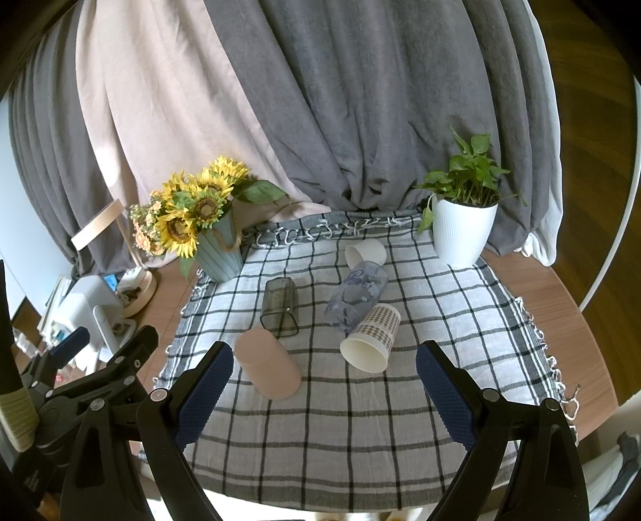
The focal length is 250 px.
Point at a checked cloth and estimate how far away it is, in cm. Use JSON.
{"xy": [357, 442], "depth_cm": 27.2}
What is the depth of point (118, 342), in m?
0.450
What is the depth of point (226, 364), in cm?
10.3
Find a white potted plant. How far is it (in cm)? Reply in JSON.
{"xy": [459, 212], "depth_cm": 38.3}
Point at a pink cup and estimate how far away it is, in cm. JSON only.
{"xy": [263, 359], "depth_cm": 28.0}
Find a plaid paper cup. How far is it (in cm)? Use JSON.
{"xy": [368, 346], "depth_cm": 31.5}
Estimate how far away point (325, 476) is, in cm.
24.1
